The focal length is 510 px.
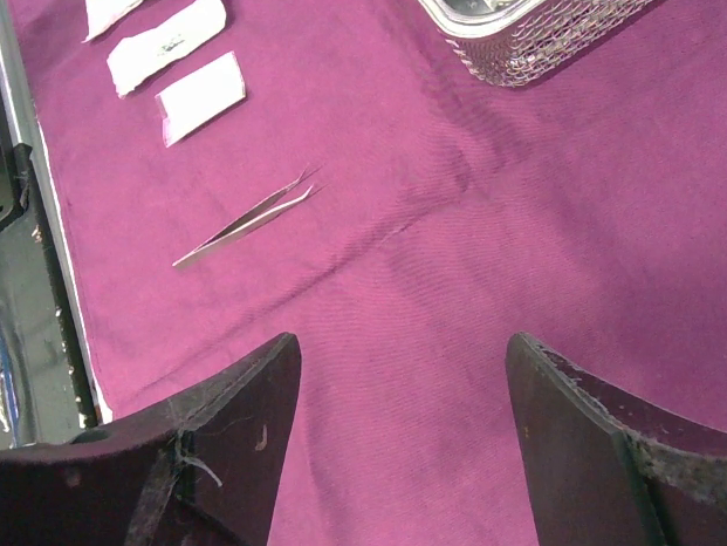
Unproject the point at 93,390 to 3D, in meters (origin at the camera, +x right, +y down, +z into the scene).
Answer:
(-0.191, 0.084, 0.372)

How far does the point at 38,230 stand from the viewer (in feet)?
1.433

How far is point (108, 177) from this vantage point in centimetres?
40.9

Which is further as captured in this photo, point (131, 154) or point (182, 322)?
point (131, 154)

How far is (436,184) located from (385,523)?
0.607ft

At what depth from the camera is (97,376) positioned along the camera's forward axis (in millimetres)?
365

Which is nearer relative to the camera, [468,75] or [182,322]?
[468,75]

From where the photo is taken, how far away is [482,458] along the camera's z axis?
24.6 cm

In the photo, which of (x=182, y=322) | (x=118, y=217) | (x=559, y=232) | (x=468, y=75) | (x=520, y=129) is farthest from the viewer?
(x=118, y=217)

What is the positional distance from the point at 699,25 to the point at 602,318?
0.159 m

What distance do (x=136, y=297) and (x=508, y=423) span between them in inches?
10.58

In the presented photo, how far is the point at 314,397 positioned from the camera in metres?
0.293

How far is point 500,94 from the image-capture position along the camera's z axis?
28.4cm

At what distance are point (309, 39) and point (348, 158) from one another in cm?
10.0

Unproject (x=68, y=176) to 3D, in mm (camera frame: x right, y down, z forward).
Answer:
(-239, -78, 431)

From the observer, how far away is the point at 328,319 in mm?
300

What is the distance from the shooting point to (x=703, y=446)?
6.3 cm

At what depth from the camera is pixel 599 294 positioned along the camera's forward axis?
0.238m

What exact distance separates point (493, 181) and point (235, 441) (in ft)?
0.716

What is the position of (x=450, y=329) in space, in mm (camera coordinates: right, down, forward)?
(47, 30, 268)

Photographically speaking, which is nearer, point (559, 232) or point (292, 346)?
point (292, 346)

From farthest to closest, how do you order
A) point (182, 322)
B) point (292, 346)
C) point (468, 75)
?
point (182, 322), point (468, 75), point (292, 346)

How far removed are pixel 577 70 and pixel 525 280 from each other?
0.119m
